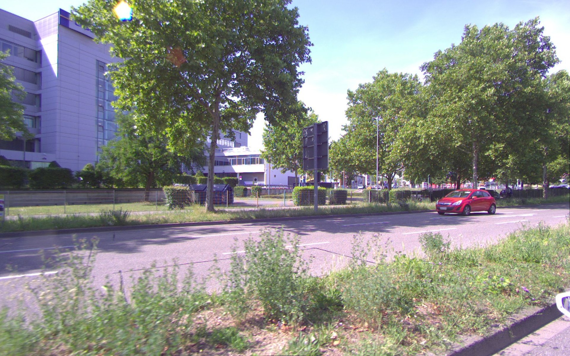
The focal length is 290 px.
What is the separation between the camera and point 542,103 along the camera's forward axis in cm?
2388

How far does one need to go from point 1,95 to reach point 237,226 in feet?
95.4

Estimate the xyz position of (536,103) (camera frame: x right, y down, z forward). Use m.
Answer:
(20.39, -5.99, 23.90)

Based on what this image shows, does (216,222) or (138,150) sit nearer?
(216,222)

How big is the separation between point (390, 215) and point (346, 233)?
7095 millimetres

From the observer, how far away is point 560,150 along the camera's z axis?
3677 cm

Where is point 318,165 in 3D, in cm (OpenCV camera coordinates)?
(184, -87, 1739)

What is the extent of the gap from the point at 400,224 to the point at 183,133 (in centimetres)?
1382

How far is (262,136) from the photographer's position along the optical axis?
38541 millimetres

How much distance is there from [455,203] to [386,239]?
1125cm

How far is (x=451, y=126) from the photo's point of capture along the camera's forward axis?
24093mm

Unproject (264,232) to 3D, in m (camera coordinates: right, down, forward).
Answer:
(-0.72, 1.62, 9.50)

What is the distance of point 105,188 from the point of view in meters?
29.3

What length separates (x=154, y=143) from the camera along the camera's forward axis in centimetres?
2510

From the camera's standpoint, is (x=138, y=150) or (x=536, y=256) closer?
(x=536, y=256)

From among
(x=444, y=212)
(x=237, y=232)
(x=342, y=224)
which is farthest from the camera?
(x=444, y=212)

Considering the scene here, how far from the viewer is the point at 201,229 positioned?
10141 millimetres

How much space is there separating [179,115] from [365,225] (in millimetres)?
11859

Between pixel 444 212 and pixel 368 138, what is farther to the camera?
pixel 368 138

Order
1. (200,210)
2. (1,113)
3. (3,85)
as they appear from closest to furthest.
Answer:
1. (200,210)
2. (1,113)
3. (3,85)

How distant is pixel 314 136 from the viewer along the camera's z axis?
1742 cm

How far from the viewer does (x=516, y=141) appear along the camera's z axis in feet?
108

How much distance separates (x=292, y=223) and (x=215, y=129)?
6.27 meters
